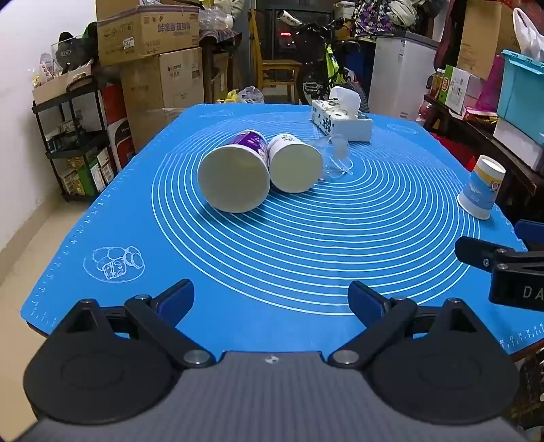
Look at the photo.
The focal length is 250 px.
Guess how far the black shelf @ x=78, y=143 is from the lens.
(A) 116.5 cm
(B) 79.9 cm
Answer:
B
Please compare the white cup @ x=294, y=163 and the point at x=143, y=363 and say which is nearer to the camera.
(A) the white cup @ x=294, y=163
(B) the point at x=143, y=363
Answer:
B
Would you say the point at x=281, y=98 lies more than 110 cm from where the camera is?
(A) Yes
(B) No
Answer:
A
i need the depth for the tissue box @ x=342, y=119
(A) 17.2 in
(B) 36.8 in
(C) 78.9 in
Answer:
A
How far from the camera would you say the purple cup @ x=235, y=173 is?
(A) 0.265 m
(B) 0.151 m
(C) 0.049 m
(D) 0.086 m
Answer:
A
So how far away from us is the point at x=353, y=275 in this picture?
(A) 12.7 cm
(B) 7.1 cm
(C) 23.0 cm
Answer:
C
